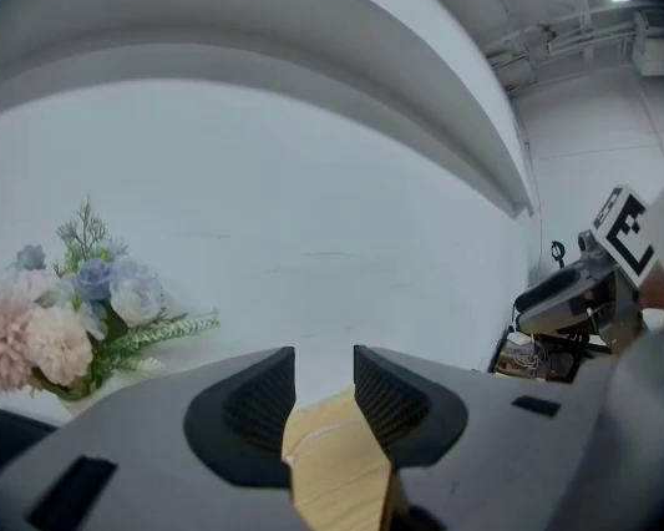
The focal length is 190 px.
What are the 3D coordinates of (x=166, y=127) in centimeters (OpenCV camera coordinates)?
(-23.5, -19.5, 17.2)

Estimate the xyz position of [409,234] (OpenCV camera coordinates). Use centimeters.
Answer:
(19.2, -7.5, 44.7)

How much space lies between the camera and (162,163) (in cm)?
18.0

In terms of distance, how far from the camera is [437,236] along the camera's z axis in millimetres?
527

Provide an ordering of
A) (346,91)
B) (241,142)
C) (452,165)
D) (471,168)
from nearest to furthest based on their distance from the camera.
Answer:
(241,142), (346,91), (452,165), (471,168)

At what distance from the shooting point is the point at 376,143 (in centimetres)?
37.7

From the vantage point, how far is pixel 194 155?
0.664ft

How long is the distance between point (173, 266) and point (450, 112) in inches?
31.68

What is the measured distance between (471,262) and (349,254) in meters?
0.649

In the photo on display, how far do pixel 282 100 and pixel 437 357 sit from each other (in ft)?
2.729

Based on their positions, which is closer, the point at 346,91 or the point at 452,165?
the point at 346,91

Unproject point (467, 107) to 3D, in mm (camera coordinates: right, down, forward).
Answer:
(425, -478, 398)

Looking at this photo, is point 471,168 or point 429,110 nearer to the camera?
point 429,110

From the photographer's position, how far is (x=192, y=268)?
21.8 centimetres

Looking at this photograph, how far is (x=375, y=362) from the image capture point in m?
0.090

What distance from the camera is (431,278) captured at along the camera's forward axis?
0.515 meters

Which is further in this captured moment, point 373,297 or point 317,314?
point 373,297

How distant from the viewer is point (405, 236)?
440mm

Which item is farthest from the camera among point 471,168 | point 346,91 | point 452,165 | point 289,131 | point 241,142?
point 471,168

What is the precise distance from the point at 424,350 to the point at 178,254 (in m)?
0.646

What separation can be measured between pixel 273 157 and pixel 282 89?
147 mm

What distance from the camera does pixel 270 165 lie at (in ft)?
0.862

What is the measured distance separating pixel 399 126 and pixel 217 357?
64.7 centimetres
